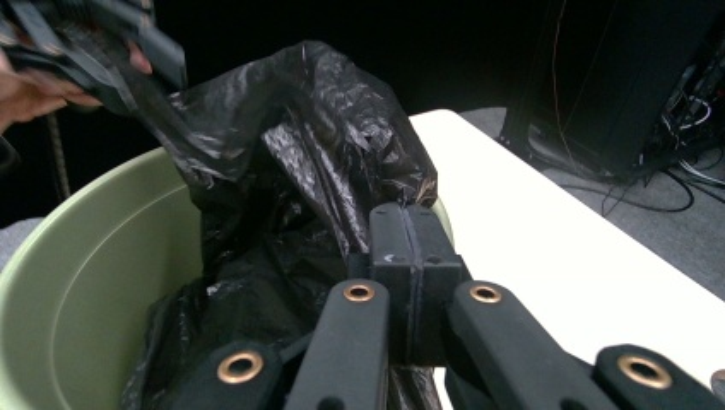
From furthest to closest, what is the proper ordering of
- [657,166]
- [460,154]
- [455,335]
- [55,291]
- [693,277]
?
[657,166], [693,277], [460,154], [55,291], [455,335]

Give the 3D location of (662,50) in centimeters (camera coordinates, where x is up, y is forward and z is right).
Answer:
(52.5, 125.4, 102.1)

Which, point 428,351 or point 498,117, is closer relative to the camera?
point 428,351

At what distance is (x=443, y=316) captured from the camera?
0.077m

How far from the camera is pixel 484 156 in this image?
1.893 ft

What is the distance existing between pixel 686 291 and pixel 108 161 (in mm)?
1360

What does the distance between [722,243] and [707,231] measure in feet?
0.204

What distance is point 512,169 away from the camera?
0.548m

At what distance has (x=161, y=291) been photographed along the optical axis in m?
0.271

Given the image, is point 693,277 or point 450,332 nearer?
point 450,332

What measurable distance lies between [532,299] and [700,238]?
4.813ft

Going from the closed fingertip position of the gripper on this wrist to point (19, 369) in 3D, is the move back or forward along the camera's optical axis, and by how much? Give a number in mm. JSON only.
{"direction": "forward", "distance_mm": 38}

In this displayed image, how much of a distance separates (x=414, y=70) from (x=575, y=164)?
0.868m

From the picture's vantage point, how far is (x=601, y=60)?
1387mm

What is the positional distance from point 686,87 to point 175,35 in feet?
5.943

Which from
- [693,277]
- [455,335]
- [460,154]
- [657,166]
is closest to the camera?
[455,335]

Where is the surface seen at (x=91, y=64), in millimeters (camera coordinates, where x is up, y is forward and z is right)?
(82, 214, -157)

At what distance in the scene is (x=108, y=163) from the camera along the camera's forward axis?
1.133 metres

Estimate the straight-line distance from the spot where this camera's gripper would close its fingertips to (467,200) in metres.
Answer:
0.409

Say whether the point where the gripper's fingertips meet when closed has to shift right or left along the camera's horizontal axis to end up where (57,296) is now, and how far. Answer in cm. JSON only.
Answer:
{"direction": "left", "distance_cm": 16.6}

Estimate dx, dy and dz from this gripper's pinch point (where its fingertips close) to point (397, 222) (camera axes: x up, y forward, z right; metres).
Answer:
(0.002, -0.009, 0.001)

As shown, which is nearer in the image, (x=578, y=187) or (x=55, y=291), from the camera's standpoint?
(x=55, y=291)

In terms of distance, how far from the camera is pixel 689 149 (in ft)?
5.401

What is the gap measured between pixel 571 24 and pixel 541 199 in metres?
1.243

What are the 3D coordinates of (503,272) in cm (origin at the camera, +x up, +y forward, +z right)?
(-7.4, 40.7, 15.5)

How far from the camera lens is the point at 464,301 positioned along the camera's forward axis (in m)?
0.069

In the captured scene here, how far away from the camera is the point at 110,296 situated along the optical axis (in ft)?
0.751
